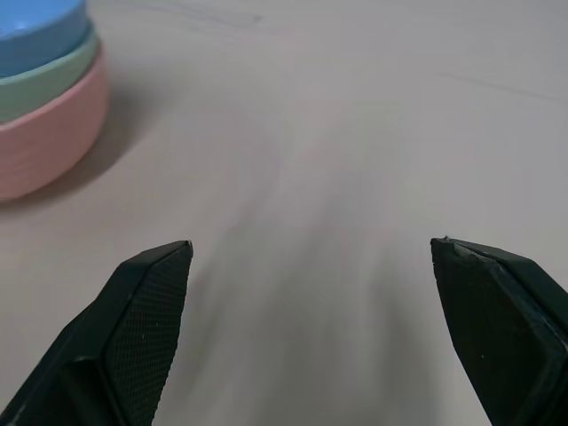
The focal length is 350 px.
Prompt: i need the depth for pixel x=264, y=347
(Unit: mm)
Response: 149 millimetres.

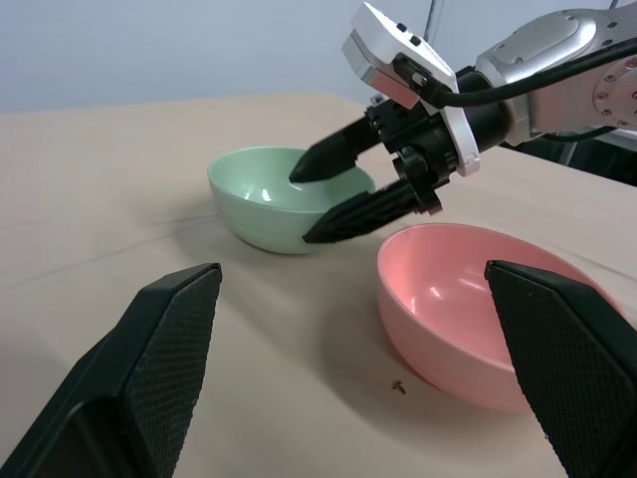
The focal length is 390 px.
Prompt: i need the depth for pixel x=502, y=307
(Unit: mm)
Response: 95 millimetres.

